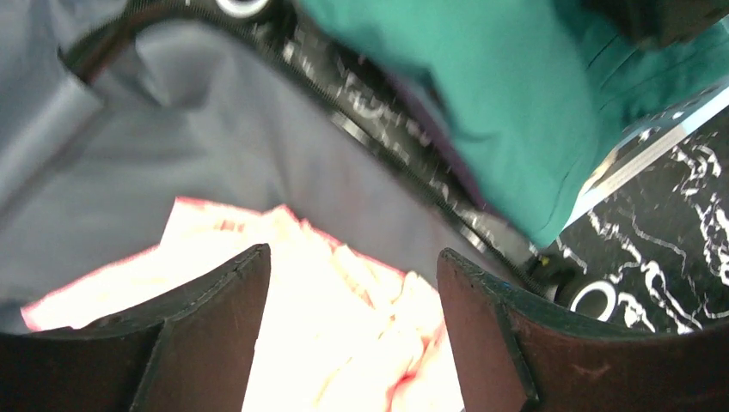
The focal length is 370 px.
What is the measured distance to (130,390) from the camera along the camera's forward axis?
0.198ft

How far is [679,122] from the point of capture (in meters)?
0.264

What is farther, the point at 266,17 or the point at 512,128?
the point at 266,17

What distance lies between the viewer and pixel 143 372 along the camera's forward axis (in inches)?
2.49

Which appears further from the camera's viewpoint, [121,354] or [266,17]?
[266,17]

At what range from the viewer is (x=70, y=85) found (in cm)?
21.8

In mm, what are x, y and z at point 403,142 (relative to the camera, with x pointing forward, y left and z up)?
(340, -42, 61)

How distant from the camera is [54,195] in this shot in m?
0.258

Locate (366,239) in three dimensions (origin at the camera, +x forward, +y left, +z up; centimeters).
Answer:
(30.3, -0.7, -2.5)

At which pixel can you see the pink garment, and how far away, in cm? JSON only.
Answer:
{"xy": [327, 343], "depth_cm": 32.6}

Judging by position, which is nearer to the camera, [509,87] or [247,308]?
[247,308]

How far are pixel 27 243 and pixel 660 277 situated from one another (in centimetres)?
55.2

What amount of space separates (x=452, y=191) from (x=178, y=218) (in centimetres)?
24.1

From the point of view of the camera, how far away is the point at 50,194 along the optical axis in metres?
0.256

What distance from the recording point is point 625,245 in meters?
0.363

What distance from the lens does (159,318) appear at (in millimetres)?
75

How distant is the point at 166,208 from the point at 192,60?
0.126 metres

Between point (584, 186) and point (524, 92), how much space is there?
0.324 feet
